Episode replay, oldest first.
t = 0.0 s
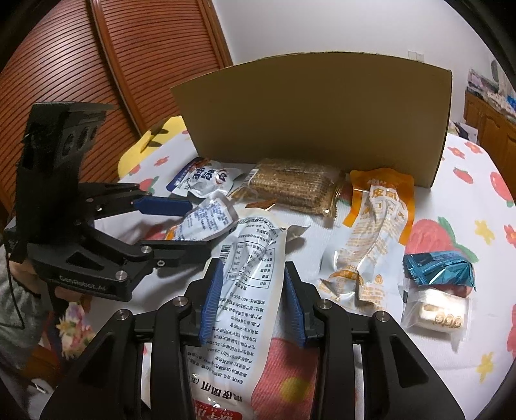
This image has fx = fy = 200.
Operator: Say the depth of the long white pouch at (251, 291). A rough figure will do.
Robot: 0.11 m
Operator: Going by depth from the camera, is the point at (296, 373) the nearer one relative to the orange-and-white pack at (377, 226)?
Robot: yes
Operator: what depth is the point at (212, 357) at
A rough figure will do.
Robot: 0.09 m
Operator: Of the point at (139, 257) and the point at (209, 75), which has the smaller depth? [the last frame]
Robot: the point at (139, 257)
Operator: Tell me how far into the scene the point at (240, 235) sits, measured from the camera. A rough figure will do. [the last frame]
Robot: 0.13 m
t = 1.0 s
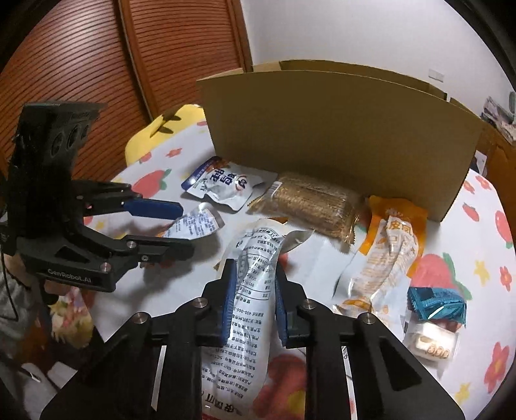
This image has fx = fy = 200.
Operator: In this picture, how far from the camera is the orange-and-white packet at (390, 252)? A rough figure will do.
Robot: 0.12 m
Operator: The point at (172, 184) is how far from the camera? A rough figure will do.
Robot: 0.26 m
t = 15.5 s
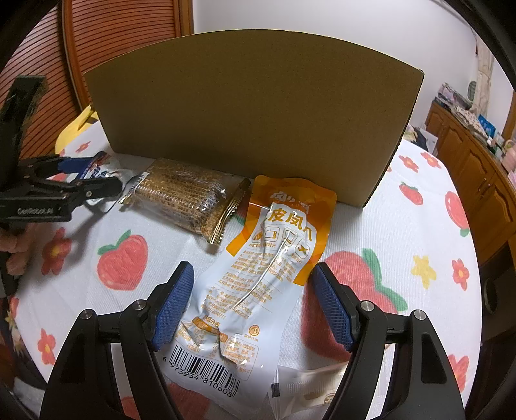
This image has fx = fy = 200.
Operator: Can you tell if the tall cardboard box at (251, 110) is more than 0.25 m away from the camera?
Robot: no
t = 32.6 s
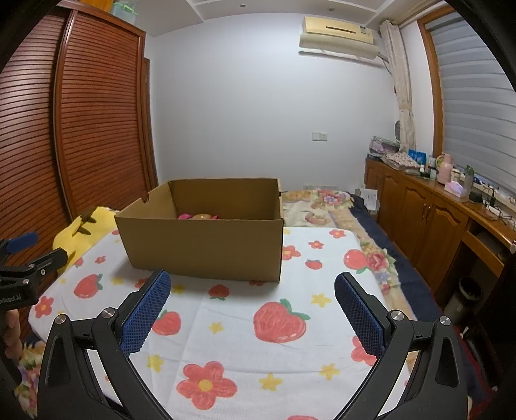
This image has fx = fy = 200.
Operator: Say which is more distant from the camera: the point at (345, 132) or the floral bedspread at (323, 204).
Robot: the point at (345, 132)
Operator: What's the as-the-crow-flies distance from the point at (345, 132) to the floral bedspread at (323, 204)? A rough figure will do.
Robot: 1.15 m
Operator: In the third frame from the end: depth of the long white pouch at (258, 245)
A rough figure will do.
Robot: 0.13 m
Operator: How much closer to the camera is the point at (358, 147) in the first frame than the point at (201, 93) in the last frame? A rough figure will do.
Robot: 1.69 m
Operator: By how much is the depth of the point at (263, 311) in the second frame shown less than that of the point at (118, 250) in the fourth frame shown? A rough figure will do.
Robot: 0.31 m
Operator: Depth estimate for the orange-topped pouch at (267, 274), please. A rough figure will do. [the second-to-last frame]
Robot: 0.10 m
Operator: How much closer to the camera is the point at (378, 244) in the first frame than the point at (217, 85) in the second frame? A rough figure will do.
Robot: 0.07 m
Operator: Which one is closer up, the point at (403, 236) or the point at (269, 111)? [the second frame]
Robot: the point at (403, 236)
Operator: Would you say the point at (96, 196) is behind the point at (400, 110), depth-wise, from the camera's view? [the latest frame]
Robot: no
